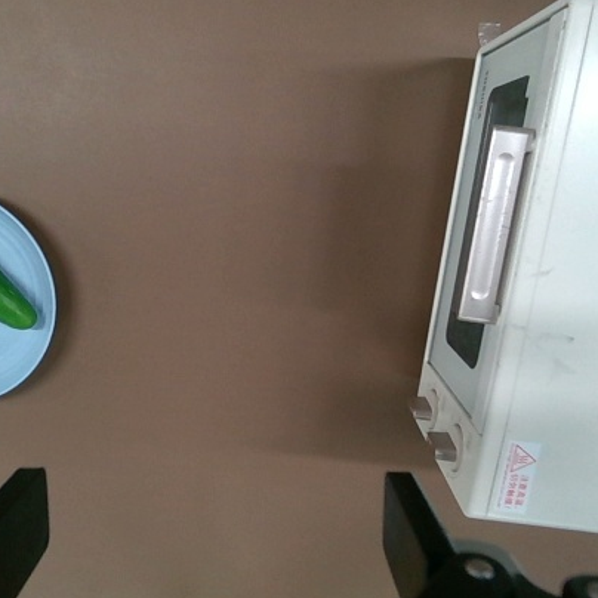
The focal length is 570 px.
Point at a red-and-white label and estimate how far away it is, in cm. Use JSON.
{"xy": [524, 453], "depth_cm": 39.4}
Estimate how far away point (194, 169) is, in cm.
56.7
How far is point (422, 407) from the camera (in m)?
0.522
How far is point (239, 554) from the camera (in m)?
0.647
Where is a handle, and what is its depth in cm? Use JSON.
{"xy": [511, 142], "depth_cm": 37.1}
